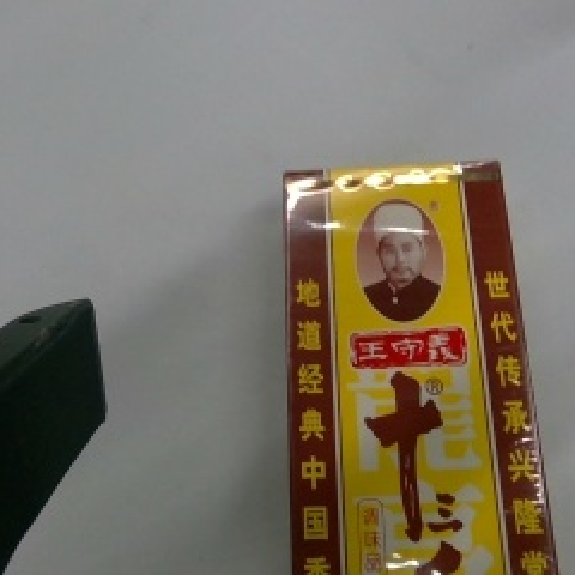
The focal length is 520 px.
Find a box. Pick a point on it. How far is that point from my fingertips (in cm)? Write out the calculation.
Where the fingertips would meet: at (348, 322), depth: about 11.4 cm
Box: at (418, 497), depth: about 11.7 cm
Forward = object depth - fingertip depth = 11.7 - 11.4 = 0.3 cm
Right of the fingertips: about 1.6 cm
Down from the fingertips: about 4.0 cm
Straight-line distance = sqrt(forward^2 + right^2 + down^2) = sqrt(0.3^2 + 1.6^2 + 4.0^2) = 4.3 cm
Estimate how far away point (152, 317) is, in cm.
16.1
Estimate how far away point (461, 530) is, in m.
0.12
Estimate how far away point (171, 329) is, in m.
0.16
